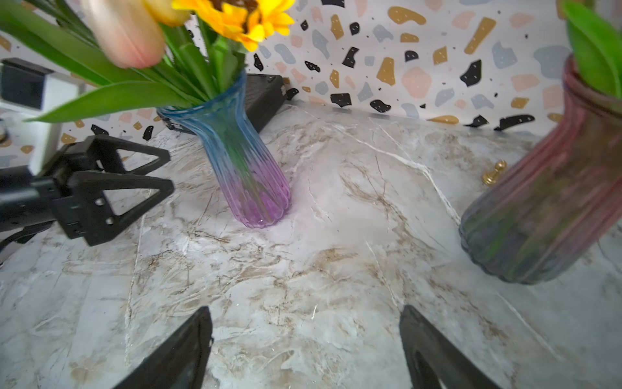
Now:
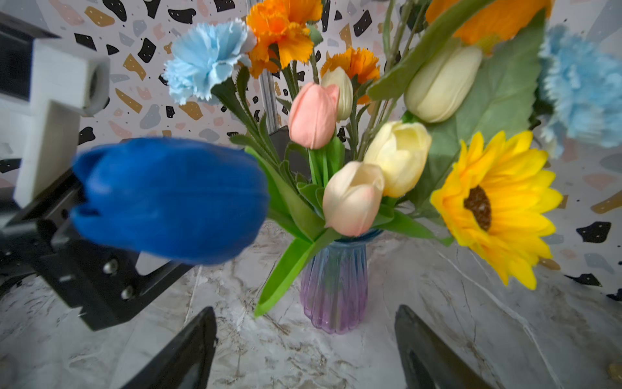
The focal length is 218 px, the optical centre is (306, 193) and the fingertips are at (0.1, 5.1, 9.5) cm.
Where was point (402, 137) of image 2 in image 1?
out of view
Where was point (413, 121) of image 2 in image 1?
out of view
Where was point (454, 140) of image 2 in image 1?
out of view
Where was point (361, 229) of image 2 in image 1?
[138, 47]
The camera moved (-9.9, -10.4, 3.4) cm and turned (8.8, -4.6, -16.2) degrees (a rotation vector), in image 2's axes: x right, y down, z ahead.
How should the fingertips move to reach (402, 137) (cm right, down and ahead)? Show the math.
In image 1: out of view, so can't triangulate
Depth ≈ 11.4 cm
Right of the camera ≈ 5.0 cm
Down from the camera ≈ -2.7 cm
Offset = (right, down, depth) - fingertips = (5.0, -2.7, 11.4) - (0.1, 5.1, 9.5) = (4.9, -7.8, 1.9) cm
Would closing now pinch that exact spot? no
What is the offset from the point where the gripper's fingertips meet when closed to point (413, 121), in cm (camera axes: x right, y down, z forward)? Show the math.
In image 1: out of view, so can't triangulate
Depth ≈ 15.3 cm
Right of the camera ≈ 7.5 cm
Down from the camera ≈ -4.7 cm
Offset = (right, down, depth) - fingertips = (7.5, -4.7, 15.3) - (0.1, 5.1, 9.5) = (7.4, -9.8, 5.8) cm
Would closing now pinch that exact spot? no
